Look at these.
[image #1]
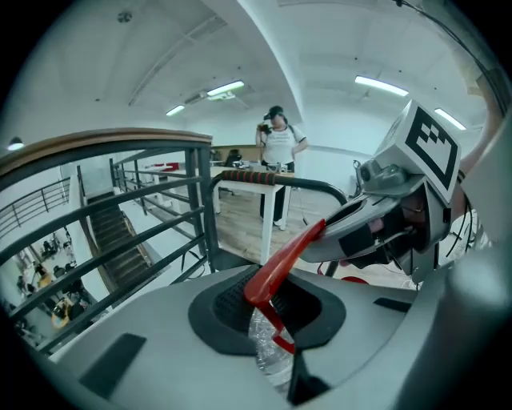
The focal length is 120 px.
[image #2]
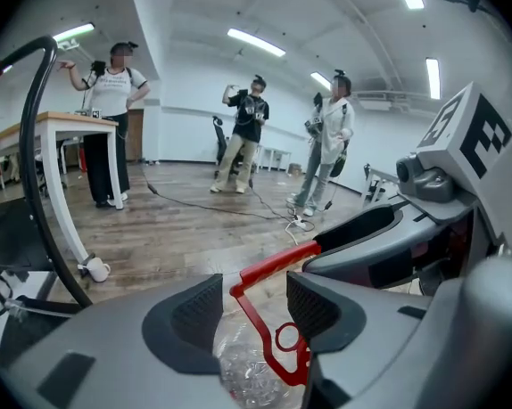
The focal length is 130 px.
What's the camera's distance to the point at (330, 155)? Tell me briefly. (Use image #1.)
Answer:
The point at (330, 155) sits about 3.34m away.
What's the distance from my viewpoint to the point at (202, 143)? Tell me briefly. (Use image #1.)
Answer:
Maybe 0.56m.
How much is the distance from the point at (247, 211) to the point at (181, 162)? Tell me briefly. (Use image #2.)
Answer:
It's about 3.19m.
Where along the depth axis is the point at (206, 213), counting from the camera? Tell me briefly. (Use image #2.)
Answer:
Looks like 1.19m.
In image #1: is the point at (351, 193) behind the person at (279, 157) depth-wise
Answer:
yes
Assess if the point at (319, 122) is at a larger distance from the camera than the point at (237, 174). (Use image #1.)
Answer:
yes
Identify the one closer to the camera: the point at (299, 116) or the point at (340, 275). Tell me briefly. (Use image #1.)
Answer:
Looks like the point at (340, 275).
